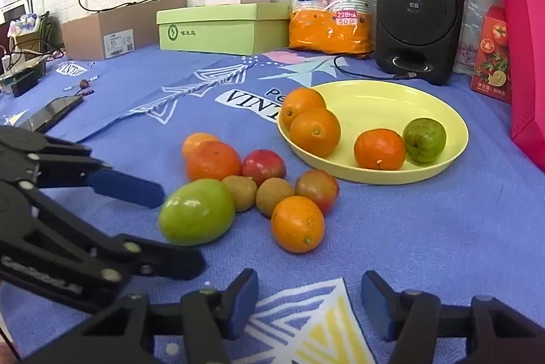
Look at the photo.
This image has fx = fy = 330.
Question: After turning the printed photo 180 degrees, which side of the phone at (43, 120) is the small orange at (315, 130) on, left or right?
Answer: left

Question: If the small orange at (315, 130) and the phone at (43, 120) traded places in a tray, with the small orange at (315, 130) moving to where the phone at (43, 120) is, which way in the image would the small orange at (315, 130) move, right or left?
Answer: left

